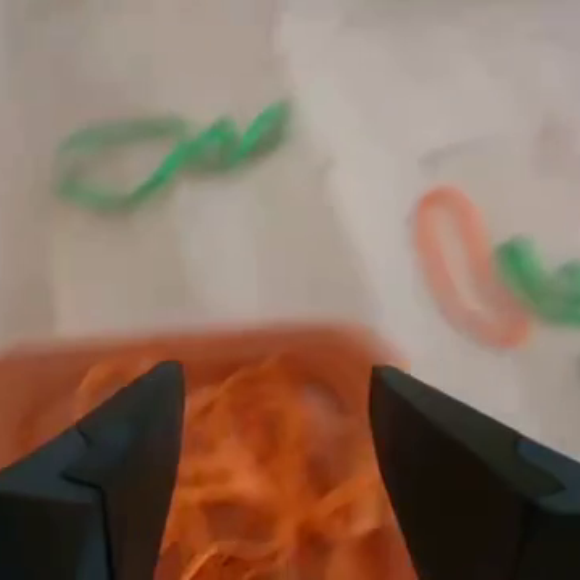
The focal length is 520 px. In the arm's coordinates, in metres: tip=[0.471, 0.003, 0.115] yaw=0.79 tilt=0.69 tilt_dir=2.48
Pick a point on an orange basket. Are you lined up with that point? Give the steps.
Orange basket: pixel (10, 410)
Going straight down, the gripper lands at: (283, 418)
Gap right in the picture ≈ -0.110 m
Gap up in the picture ≈ 0.004 m
Picture right, in the arm's axes = (cos(yaw), sin(yaw)) = (cos(0.79), sin(0.79)) = (0.704, 0.710)
Picture up, in the arm's axes = (-sin(yaw), cos(yaw)) = (-0.710, 0.704)
Move = gap right × picture right + gap up × picture up = -0.110 × (0.704, 0.710) + 0.004 × (-0.710, 0.704) = (-0.080, -0.075) m
New position = tip + move = (0.471, 0.003) + (-0.080, -0.075) = (0.391, -0.072) m
Distance to move = √((-0.080)² + (-0.075)²) = 0.110 m
Lined up (within 0.02 m)? 0.110 ≥ 0.02, so no
